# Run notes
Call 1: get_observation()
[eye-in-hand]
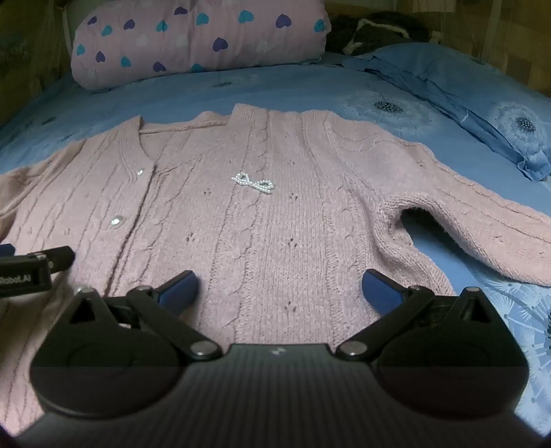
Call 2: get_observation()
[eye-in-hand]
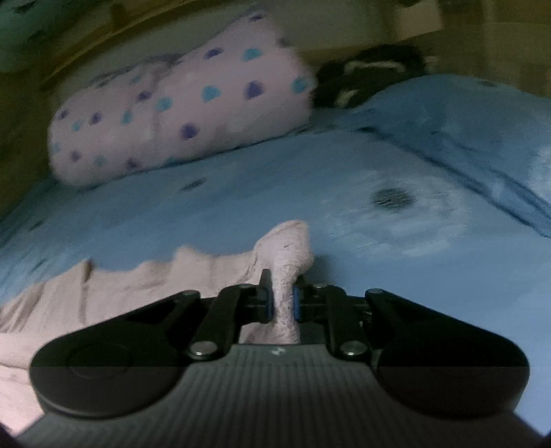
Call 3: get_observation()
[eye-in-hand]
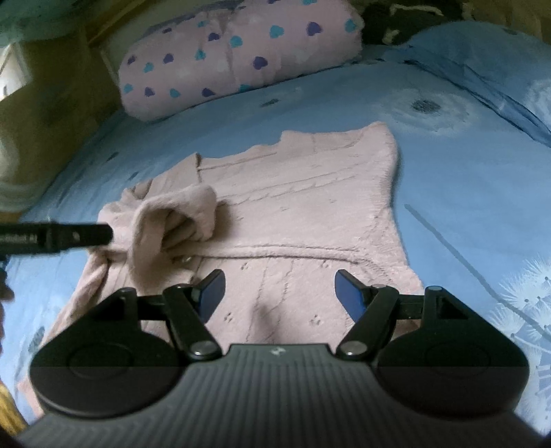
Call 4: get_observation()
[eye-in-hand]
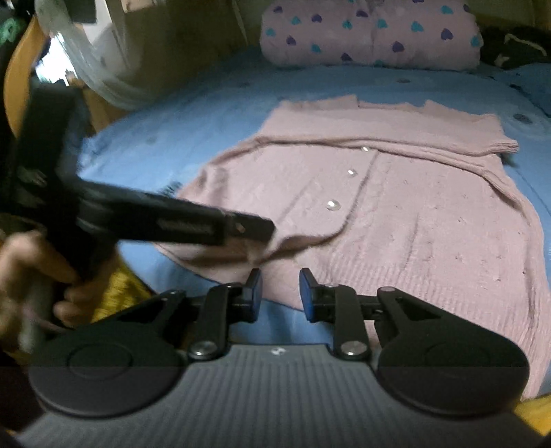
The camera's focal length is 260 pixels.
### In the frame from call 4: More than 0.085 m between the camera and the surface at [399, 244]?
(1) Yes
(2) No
1

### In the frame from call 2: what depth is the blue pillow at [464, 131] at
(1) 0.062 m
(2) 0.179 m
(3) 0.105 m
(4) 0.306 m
4

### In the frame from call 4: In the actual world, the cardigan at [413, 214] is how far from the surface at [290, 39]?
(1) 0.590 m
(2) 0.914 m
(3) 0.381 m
2

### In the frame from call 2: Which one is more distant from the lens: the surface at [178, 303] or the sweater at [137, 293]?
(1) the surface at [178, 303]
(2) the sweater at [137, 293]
2

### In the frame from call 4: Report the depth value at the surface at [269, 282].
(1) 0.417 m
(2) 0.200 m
2

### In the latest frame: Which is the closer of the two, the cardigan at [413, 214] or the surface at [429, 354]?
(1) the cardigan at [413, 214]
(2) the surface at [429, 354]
2

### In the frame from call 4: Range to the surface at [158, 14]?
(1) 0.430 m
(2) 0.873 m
2

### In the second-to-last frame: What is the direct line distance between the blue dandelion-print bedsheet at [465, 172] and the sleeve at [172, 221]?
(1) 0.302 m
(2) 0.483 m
1

